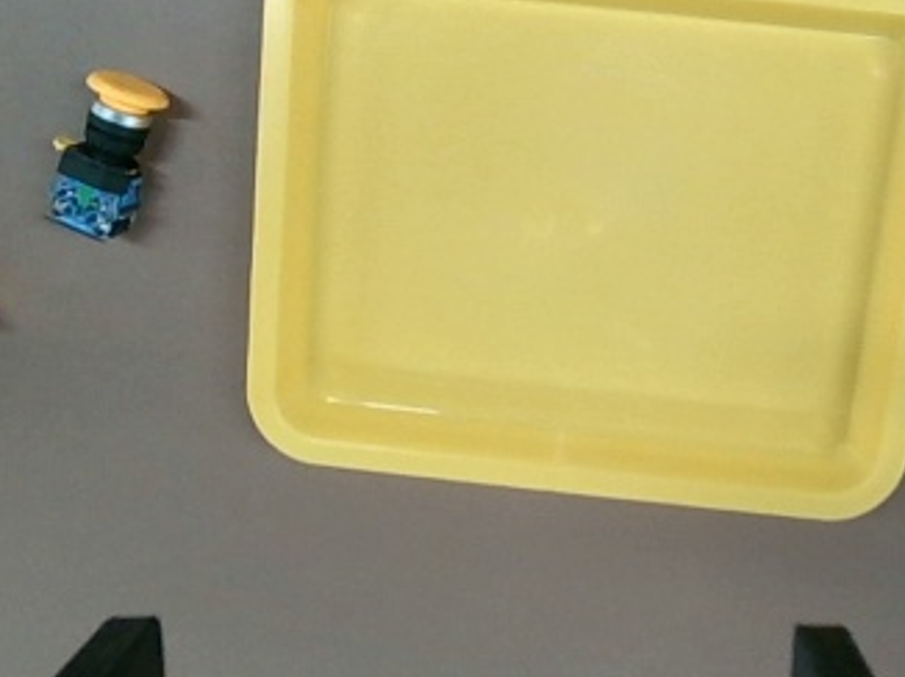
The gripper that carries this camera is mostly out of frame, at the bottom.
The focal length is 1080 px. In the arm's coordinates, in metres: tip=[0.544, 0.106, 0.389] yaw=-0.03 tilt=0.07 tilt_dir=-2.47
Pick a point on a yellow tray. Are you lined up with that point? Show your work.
Yellow tray: pixel (601, 215)
Where the gripper would land: (574, 253)
Error right in the picture ≈ 0.013 m
Error up in the picture ≈ 0.020 m
Picture right, in the arm's axes = (cos(yaw), sin(yaw)) = (cos(-0.03), sin(-0.03)) = (1.000, -0.030)
Picture up, in the arm's axes = (-sin(yaw), cos(yaw)) = (0.030, 1.000)
Move = error right × picture right + error up × picture up = 0.013 × (1.000, -0.030) + 0.020 × (0.030, 1.000) = (0.014, 0.020) m
New position = tip + move = (0.544, 0.106) + (0.014, 0.020) = (0.558, 0.126) m
Distance to move = √(0.014² + 0.020²) = 0.024 m
Lined up (within 0.02 m)? 0.024 ≥ 0.02, so no
